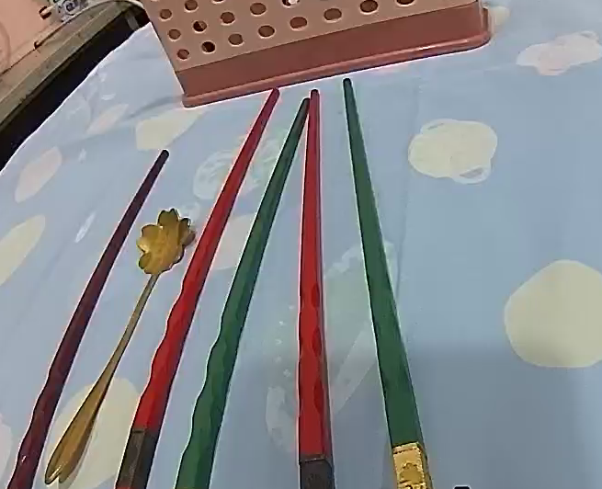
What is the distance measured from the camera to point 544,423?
11.9 cm

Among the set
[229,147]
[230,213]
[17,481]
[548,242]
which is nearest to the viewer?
[548,242]

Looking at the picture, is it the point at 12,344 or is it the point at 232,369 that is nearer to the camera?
the point at 232,369

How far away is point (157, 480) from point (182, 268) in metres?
0.091

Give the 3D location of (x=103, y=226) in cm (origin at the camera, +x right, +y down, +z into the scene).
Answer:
(-10.1, -1.3, 27.9)

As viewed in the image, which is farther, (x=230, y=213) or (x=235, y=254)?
(x=230, y=213)

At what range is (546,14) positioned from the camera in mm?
278

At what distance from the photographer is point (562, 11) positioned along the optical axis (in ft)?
0.906

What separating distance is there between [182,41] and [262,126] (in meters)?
0.090

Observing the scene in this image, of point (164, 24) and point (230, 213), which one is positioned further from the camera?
point (164, 24)

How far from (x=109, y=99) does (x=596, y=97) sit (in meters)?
0.358

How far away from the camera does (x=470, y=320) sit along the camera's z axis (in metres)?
0.149

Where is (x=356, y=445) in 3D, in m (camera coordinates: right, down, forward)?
(0.013, 0.050, 0.135)

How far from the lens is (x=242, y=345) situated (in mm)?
177

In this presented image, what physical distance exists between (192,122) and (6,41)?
1.993 feet

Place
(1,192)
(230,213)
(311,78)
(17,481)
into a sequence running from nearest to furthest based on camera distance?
(17,481)
(230,213)
(311,78)
(1,192)

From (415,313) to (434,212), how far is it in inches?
1.67

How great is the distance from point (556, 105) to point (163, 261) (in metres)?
0.167

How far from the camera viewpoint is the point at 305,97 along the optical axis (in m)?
0.281

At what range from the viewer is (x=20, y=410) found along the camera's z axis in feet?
0.677

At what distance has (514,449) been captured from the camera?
117 mm

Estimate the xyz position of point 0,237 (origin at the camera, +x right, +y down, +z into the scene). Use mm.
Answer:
(-200, -15, 342)

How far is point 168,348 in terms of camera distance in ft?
0.612
